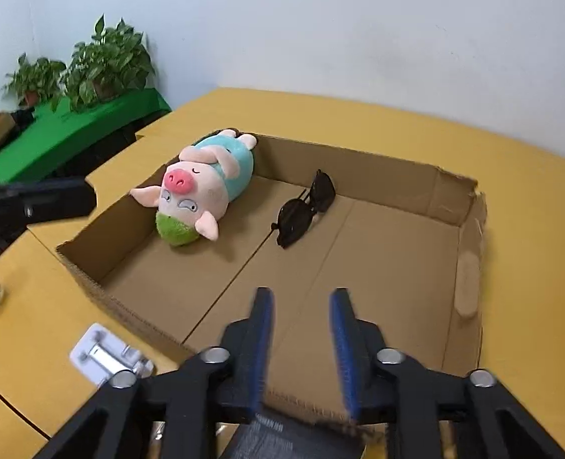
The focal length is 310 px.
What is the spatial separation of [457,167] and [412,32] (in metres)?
0.39

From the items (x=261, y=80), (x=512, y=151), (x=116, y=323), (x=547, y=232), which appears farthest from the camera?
(x=261, y=80)

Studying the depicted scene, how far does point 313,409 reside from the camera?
18.1cm

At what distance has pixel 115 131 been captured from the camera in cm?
111.1

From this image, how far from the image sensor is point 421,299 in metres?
0.33

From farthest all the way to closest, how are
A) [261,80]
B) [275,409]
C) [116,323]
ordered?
[261,80] > [116,323] > [275,409]

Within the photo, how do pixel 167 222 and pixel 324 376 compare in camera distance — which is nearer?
pixel 324 376

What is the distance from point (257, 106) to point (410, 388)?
0.86 metres

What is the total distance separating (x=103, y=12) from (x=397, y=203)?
1510 mm

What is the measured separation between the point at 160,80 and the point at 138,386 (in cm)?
133.2

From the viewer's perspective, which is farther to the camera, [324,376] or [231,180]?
[231,180]

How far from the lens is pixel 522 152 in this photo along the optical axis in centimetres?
58.9

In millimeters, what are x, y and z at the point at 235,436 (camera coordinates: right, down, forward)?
(-39, 165, 203)

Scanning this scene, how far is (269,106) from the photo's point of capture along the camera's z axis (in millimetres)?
821

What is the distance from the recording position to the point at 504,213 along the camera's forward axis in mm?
431

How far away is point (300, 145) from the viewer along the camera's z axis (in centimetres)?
46.7

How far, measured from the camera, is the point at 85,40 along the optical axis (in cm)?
115.0

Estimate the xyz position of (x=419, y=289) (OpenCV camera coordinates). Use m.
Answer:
(0.163, 0.073, 0.338)

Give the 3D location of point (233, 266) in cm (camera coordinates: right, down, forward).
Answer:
(-6.3, 4.7, 38.8)

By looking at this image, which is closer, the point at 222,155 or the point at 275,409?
the point at 275,409

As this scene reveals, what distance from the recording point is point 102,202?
0.53 m

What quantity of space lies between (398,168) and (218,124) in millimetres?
504

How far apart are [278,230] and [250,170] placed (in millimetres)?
116
